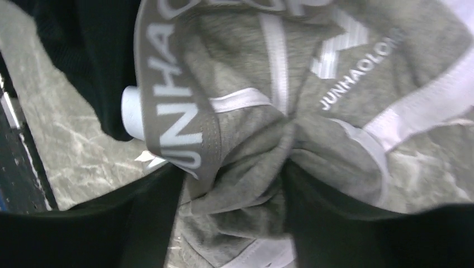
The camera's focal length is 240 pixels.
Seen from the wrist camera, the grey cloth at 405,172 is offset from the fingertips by 10.1 cm right.
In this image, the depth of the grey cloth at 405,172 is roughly 13.9 cm.
